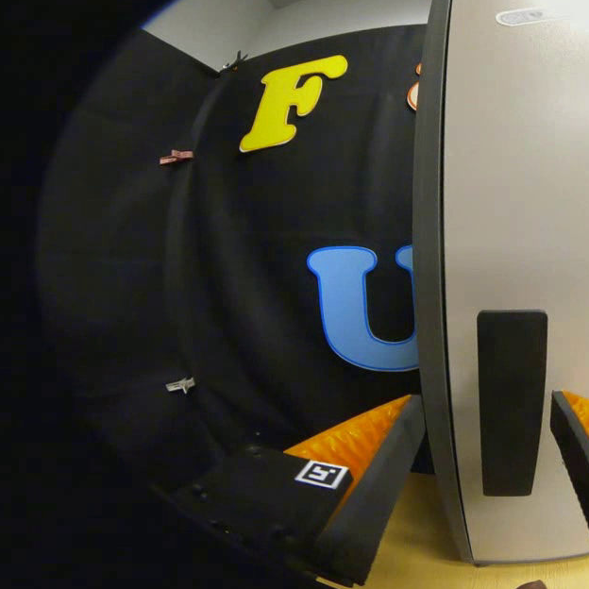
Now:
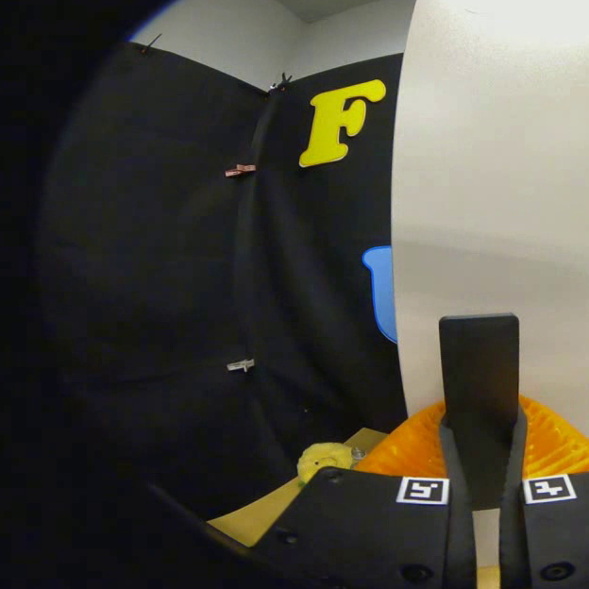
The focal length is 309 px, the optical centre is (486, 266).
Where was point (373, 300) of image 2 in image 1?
[321, 310]
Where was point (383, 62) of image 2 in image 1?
[348, 39]
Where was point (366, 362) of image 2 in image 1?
[315, 382]
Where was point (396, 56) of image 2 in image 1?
[364, 33]
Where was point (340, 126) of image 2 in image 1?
[290, 106]
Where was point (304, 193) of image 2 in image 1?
[242, 182]
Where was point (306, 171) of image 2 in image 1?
[246, 157]
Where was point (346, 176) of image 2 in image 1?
[294, 163]
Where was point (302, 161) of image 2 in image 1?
[243, 146]
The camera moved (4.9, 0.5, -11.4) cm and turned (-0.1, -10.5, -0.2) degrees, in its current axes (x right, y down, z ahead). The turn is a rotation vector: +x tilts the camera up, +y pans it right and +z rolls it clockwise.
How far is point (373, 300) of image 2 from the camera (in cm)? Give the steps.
In image 1: (321, 310)
Lens distortion: too large to triangulate
Depth ≈ 80.6 cm
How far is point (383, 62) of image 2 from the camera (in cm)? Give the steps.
In image 1: (348, 39)
Lens distortion: too large to triangulate
Depth ≈ 78.2 cm
